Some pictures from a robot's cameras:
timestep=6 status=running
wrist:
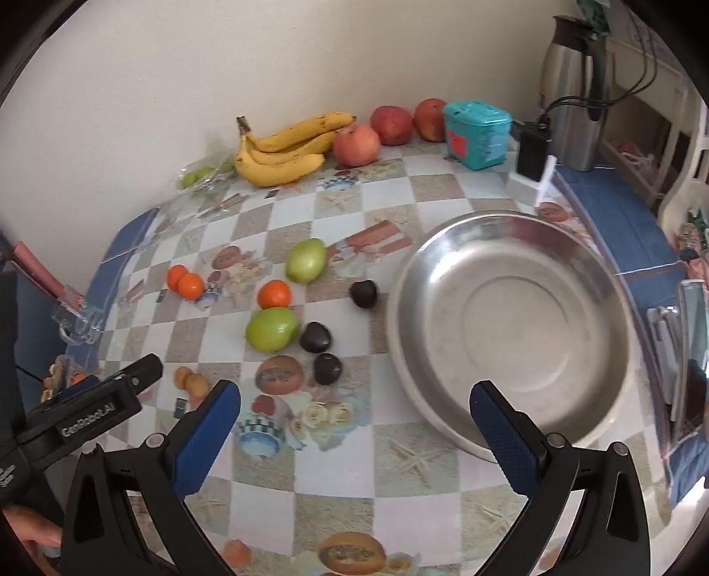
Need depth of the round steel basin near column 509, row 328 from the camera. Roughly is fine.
210 millimetres from the camera.
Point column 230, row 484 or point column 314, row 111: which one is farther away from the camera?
I think point column 314, row 111.
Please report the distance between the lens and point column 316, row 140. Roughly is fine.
Roughly 384 millimetres.
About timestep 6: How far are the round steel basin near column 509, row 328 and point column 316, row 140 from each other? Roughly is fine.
Straight line: 392 millimetres.
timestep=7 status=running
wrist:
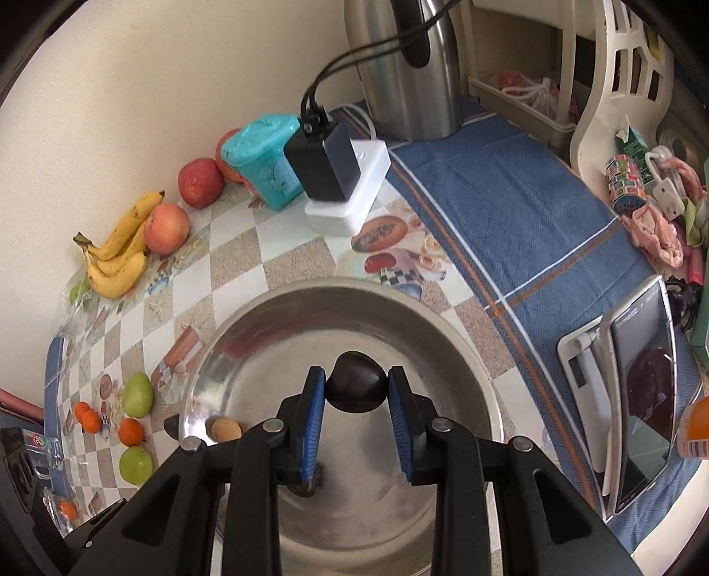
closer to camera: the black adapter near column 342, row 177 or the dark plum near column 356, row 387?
The dark plum is closest.
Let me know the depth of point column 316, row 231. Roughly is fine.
Point column 316, row 231 sits about 254 millimetres away.
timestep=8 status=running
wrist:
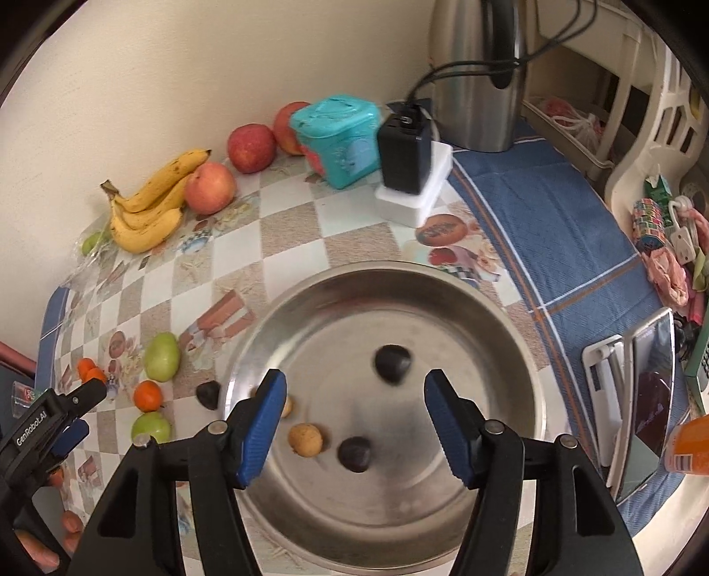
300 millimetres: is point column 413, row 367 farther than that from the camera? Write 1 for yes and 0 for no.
0
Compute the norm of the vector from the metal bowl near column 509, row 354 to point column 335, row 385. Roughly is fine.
Estimated: 131 millimetres.
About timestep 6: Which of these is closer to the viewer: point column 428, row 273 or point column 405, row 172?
The closer one is point column 428, row 273.
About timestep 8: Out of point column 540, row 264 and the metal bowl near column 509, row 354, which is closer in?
The metal bowl near column 509, row 354 is in front.
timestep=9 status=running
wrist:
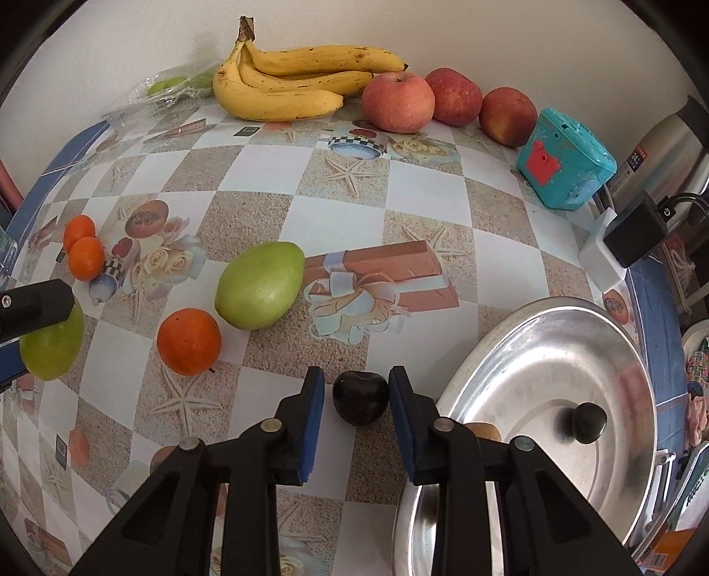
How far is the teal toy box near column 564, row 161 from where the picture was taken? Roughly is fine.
Looks like 160 millimetres.
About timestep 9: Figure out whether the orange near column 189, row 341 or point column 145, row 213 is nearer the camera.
I'd say the orange near column 189, row 341.
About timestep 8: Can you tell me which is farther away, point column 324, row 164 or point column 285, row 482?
I think point column 324, row 164.
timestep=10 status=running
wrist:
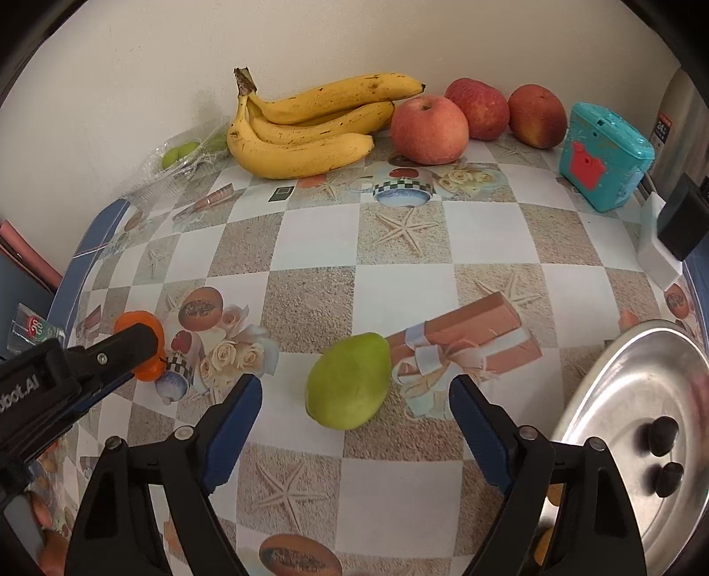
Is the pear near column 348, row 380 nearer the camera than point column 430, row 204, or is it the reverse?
Going with the pear near column 348, row 380.
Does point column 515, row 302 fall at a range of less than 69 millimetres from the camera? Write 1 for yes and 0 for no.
0
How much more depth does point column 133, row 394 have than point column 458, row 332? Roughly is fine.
Point column 133, row 394 sits 26 millimetres further back.
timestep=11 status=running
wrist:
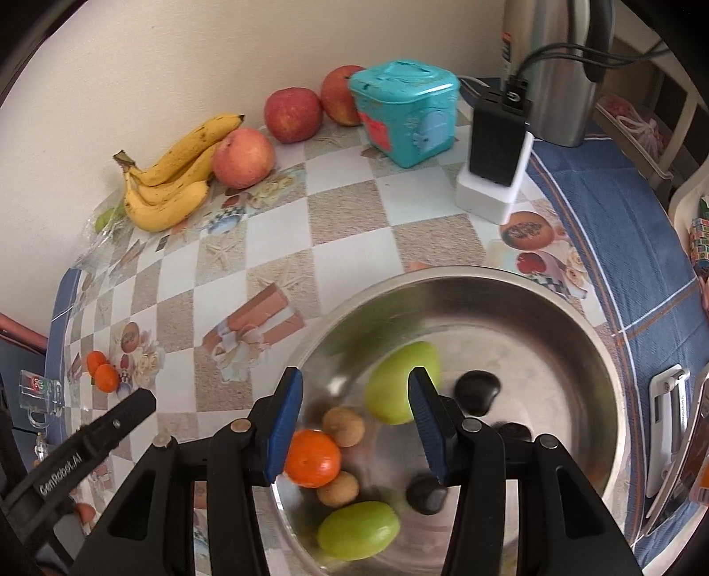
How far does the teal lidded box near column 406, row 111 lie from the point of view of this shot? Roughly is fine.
About 166 millimetres from the camera.
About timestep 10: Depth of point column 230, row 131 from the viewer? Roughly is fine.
Maybe 233 millimetres.
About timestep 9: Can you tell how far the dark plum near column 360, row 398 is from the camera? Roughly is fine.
Around 113 millimetres.
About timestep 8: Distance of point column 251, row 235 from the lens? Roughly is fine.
About 282 millimetres.
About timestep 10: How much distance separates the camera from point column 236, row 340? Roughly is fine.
I'd estimate 177 millimetres.
